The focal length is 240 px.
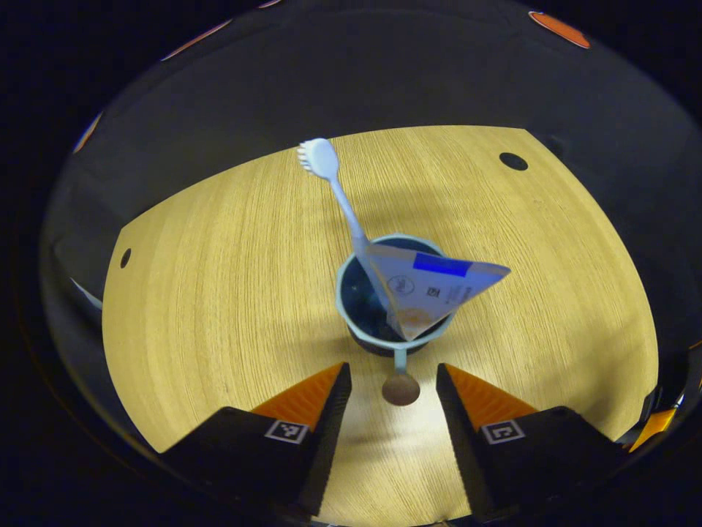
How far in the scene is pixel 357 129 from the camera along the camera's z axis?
40.0 cm

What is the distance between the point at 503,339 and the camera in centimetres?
20.5

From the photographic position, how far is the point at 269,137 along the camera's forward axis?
0.383 m

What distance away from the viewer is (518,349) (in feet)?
0.640

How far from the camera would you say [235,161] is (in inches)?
16.66

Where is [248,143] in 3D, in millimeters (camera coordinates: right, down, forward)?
(-219, -269, 381)

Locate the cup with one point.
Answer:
[363,303]

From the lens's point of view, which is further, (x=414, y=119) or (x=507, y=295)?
(x=414, y=119)

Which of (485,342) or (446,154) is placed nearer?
(485,342)

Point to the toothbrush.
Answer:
(338, 197)

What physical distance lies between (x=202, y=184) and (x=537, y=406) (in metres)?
0.744

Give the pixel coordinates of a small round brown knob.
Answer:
(401, 389)

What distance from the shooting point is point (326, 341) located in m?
0.244

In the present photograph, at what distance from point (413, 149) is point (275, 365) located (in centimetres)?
43.0

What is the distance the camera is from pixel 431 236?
28.2 cm

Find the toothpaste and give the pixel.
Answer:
(430, 289)

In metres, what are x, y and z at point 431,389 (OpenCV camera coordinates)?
(0.077, 0.150, 0.200)

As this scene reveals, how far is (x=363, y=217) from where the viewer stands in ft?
1.016

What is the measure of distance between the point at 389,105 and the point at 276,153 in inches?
9.77

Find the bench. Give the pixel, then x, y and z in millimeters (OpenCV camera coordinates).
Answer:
(218, 315), at (-186, 77, 279)

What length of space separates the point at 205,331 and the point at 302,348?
15.7cm
